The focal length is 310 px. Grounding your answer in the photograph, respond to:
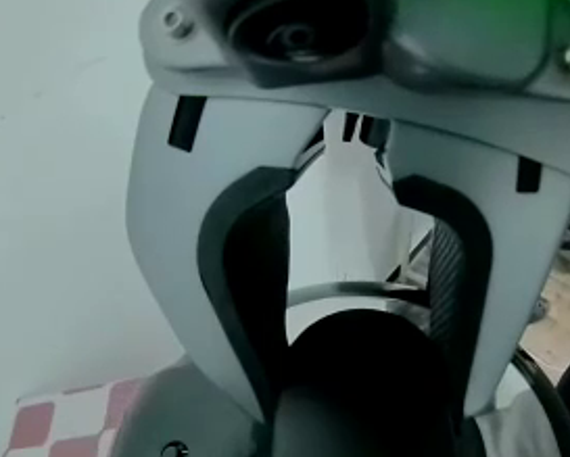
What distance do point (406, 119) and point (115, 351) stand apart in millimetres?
550

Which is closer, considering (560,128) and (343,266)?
(560,128)

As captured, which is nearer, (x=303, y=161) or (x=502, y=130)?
(x=502, y=130)

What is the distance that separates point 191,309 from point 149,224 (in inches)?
1.19

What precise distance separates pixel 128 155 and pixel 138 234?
0.399m

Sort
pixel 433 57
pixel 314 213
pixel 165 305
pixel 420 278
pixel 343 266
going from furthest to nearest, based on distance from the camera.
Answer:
pixel 420 278 → pixel 343 266 → pixel 314 213 → pixel 165 305 → pixel 433 57

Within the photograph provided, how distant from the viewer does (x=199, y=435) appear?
0.348ft

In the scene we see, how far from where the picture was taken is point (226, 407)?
0.374 feet

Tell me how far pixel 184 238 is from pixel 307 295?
0.092m

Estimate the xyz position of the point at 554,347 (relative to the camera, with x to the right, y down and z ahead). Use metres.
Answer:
(1.166, 0.438, 0.983)

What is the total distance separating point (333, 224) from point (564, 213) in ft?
2.571

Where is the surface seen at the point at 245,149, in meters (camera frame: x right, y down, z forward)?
(-0.010, -0.021, 0.088)

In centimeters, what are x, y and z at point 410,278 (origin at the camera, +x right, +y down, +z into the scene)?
(57.4, 21.1, 137.6)

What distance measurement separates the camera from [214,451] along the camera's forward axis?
0.327 ft

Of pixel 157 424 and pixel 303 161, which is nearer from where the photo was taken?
pixel 303 161

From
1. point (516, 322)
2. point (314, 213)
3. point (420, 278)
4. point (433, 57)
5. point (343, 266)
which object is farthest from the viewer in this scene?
point (420, 278)

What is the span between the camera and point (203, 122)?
8.8 cm

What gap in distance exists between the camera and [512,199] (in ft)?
0.240

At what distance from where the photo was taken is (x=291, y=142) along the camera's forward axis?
0.085 metres

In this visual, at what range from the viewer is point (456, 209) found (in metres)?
0.081

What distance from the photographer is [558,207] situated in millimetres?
70

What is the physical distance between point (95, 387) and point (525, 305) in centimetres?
46.9

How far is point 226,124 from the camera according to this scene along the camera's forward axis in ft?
0.286
